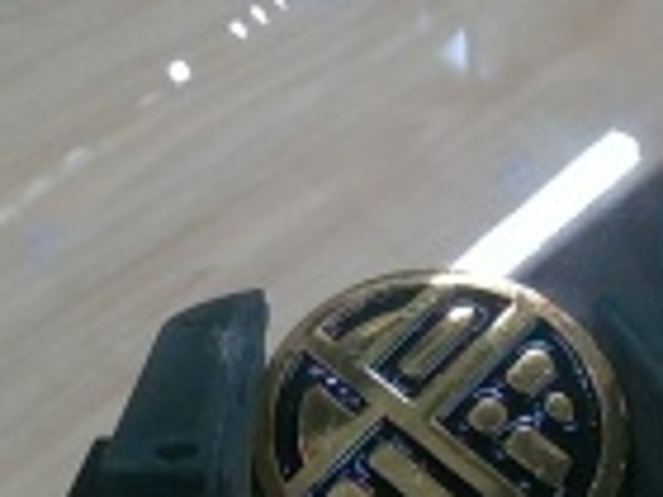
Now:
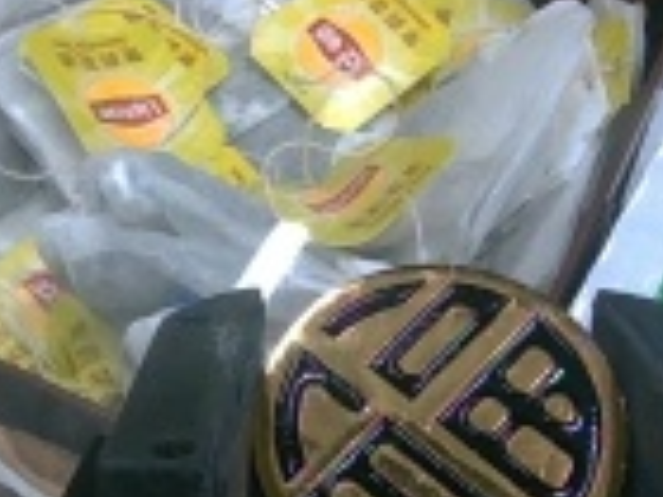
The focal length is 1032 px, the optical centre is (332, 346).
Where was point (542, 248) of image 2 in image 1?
out of view
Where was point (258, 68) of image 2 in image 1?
out of view
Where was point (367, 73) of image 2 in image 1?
out of view
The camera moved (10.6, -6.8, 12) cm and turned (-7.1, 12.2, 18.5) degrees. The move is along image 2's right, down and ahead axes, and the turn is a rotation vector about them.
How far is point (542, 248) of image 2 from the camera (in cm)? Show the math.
Match in image 1: out of view, so can't triangulate
Estimated depth ≈ 15.8 cm
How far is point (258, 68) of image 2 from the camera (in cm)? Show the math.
Match in image 1: out of view, so can't triangulate
Estimated depth ≈ 19.1 cm
